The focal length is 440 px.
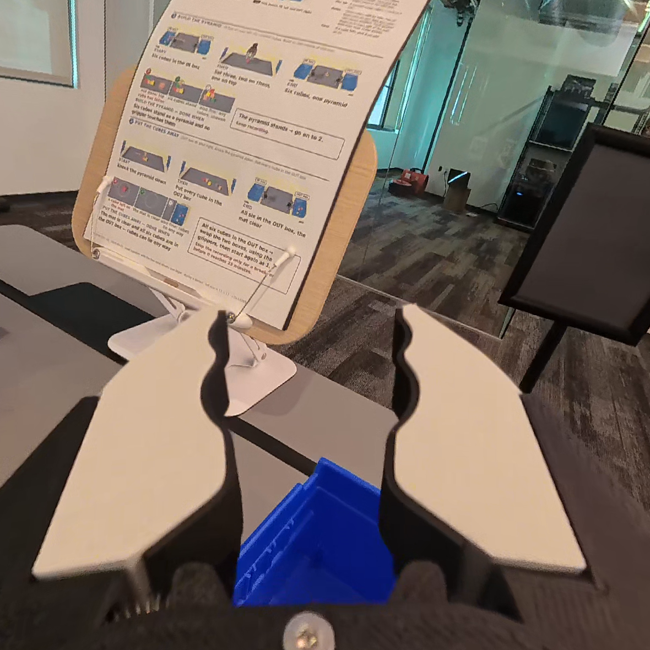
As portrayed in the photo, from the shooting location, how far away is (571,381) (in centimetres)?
247.7

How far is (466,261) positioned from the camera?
4.259 metres

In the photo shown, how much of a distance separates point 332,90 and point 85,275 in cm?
53.6

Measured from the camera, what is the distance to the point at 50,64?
2906 mm

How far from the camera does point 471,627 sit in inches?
2.01

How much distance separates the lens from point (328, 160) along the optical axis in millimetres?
430

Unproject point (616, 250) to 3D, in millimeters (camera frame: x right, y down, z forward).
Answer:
(476, -121, 738)

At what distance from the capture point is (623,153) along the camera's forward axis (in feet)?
2.221

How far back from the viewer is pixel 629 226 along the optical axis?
719mm

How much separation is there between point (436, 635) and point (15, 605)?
53mm

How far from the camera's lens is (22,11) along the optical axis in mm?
2675

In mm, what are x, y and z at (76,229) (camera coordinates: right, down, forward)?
(-302, -116, 535)

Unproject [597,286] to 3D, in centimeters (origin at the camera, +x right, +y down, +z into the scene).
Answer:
(46.5, -6.5, 77.0)

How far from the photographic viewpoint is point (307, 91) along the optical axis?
0.443 meters
